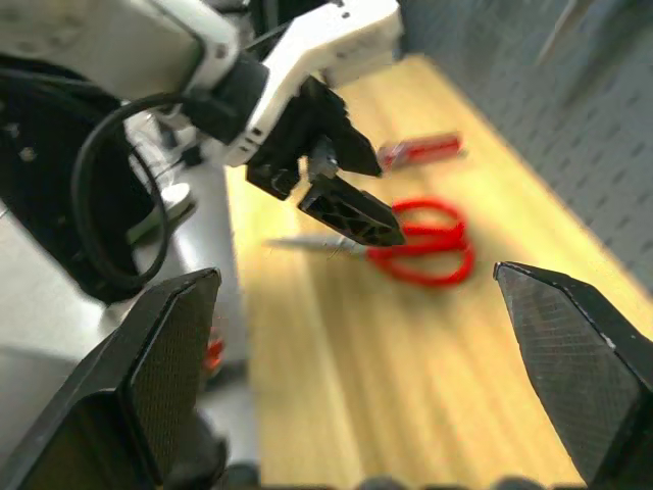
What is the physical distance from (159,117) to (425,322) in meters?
0.20

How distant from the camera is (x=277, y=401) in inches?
9.25

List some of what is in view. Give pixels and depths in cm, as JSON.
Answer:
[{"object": "red-handled screwdriver", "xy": [418, 151], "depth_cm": 37.8}]

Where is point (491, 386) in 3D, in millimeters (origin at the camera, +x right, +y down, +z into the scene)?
(102, 84, 241)

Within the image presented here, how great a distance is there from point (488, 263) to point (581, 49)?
174mm

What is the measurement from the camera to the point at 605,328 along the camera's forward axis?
67mm

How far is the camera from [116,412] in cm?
6.1

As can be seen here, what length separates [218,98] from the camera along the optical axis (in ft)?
0.66

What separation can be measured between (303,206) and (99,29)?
0.416ft

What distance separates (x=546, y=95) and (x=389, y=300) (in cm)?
22.7

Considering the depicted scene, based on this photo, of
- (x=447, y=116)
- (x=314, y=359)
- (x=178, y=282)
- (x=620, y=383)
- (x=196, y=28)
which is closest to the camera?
(x=620, y=383)

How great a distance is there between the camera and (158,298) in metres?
0.08

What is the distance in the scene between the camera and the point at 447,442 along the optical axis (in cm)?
22.0

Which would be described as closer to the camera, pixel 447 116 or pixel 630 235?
pixel 630 235

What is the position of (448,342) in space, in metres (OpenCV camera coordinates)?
(0.082, 0.062, 0.260)

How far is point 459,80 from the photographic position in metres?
0.47

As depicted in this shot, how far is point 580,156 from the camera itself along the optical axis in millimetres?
316

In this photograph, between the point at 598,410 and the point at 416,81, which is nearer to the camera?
the point at 598,410
